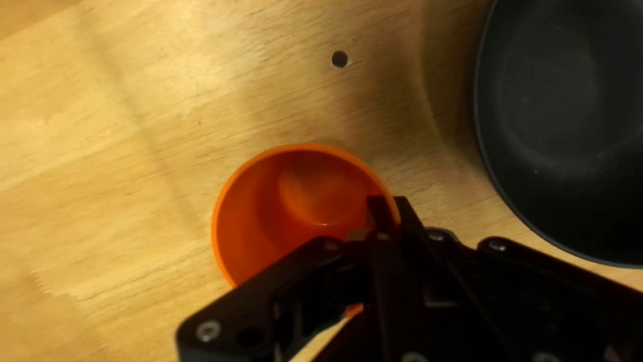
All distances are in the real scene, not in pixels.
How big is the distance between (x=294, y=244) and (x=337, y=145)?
0.07 m

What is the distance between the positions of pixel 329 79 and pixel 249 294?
0.15 m

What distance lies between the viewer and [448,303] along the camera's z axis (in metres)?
0.10

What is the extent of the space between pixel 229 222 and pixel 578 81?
0.21 m

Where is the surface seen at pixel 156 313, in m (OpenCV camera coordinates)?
(-0.115, 0.091, 0.256)

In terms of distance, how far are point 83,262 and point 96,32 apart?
0.15 meters

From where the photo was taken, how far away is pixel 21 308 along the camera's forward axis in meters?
0.26

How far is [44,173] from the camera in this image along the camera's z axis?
23.5 cm

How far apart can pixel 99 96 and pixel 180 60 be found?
55 millimetres

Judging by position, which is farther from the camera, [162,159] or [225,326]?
[162,159]

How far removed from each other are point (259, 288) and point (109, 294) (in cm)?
20.8

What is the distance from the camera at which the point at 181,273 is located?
248mm

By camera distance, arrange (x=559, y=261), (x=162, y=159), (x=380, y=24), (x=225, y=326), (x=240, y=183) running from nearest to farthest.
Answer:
(x=225, y=326)
(x=559, y=261)
(x=240, y=183)
(x=380, y=24)
(x=162, y=159)

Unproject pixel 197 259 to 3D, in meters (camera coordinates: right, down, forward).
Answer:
(-0.083, 0.051, 0.245)

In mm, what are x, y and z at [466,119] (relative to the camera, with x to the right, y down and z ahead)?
(86, -37, 220)

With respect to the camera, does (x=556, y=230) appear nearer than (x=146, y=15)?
Yes

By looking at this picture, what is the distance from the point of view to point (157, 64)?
8.56 inches

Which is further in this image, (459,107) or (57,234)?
(57,234)

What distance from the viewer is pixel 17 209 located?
0.791ft

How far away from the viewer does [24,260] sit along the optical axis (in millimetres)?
250

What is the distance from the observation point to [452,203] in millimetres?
232

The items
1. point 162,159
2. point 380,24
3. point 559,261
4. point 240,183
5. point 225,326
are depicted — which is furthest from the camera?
point 162,159

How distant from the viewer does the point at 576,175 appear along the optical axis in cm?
21.9
